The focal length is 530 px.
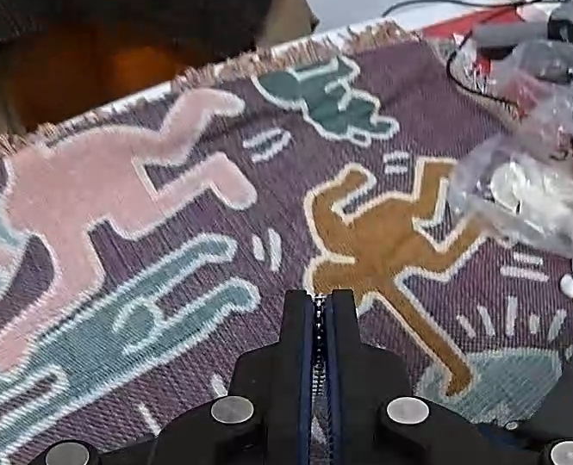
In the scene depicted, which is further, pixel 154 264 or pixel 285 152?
pixel 285 152

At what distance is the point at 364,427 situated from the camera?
8.5 cm

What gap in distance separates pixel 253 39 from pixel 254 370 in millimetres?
545

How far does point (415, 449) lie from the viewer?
7.5 centimetres

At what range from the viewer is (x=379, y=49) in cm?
50.1

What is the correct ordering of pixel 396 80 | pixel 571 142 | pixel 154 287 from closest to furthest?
pixel 154 287, pixel 571 142, pixel 396 80

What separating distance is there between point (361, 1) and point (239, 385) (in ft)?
4.009

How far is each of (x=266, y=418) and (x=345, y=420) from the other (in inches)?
0.53

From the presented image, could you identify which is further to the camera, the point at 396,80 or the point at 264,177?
the point at 396,80

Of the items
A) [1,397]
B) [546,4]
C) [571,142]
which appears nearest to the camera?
[1,397]

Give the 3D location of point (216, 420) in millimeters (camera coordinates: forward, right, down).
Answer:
(82, -11, 31)

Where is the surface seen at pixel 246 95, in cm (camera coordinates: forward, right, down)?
(44.0, -3.4, -11.6)

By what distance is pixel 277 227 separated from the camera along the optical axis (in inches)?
15.33

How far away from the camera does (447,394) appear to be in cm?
32.5

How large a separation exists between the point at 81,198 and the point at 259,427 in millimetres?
336

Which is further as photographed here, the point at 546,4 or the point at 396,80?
the point at 546,4

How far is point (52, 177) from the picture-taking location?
372 mm

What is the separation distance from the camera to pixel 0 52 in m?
0.467

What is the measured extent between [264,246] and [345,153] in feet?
0.376

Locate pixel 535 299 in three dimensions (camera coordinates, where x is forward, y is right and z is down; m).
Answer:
(0.370, 0.187, 0.055)

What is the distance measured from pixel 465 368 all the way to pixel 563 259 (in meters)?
0.137

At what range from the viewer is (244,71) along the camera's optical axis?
0.470 meters

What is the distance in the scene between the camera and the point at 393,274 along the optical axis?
375 millimetres
